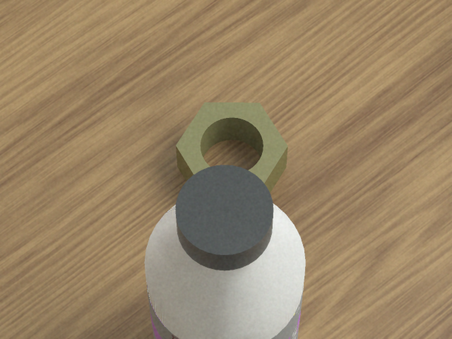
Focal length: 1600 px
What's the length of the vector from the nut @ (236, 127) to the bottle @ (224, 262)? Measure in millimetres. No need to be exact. about 166 mm
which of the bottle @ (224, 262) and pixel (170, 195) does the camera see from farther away pixel (170, 195)
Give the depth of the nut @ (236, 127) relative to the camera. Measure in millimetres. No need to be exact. about 647 mm
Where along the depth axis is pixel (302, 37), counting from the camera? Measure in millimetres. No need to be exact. about 677 mm
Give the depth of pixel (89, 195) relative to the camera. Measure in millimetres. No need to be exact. about 647 mm
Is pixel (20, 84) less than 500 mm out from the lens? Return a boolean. false
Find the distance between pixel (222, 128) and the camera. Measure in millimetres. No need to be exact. about 647 mm
